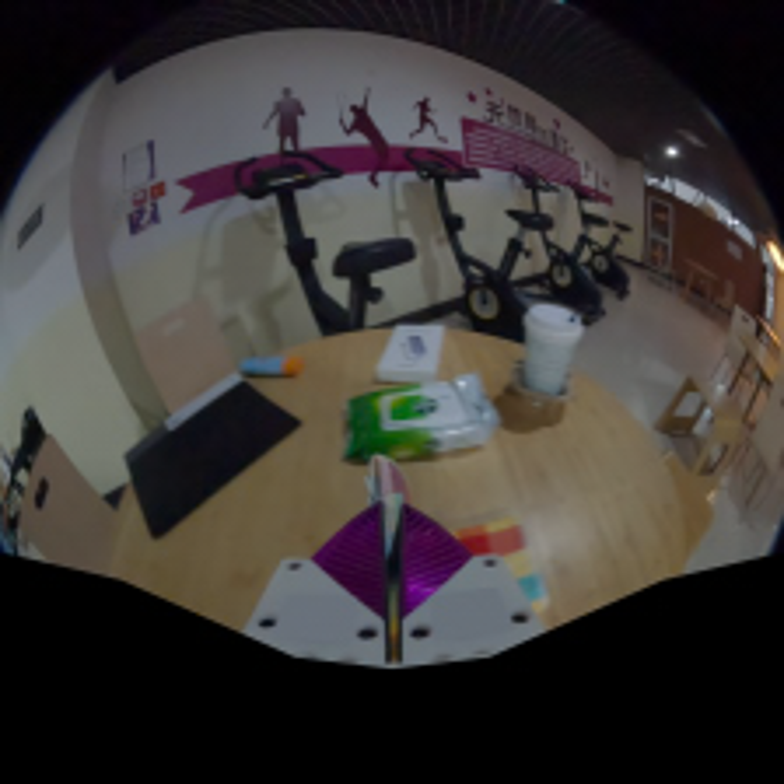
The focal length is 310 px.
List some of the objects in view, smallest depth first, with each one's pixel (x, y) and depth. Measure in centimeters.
colorful sticky notes: [502, 537], 27.4 cm
white paper cup: [551, 334], 37.7 cm
black folder: [173, 474], 39.3 cm
green wet wipes pack: [407, 421], 41.4 cm
white box: [414, 351], 58.4 cm
black exercise bike: [355, 264], 89.2 cm
wooden chair: [183, 351], 105.0 cm
black exercise bike: [495, 302], 188.8 cm
black exercise bike: [568, 281], 254.6 cm
black exercise bike: [603, 260], 309.4 cm

